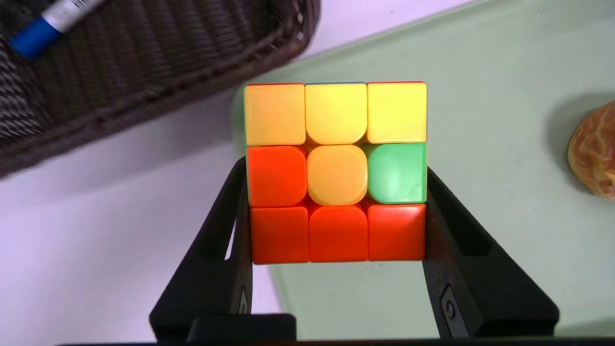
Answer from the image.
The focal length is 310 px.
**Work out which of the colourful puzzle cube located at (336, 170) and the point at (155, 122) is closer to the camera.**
The closer one is the colourful puzzle cube located at (336, 170).

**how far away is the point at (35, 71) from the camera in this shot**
Looks like 0.283 m.

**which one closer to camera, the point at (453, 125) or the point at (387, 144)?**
The point at (387, 144) is closer.

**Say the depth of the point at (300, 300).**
The depth is 0.268 m.

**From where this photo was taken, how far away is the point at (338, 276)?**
The camera is 0.263 m from the point at (338, 276).

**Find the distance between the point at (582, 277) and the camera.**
The camera is 0.235 m from the point at (582, 277).

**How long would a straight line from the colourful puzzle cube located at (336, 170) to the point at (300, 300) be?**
They're about 0.195 m apart.

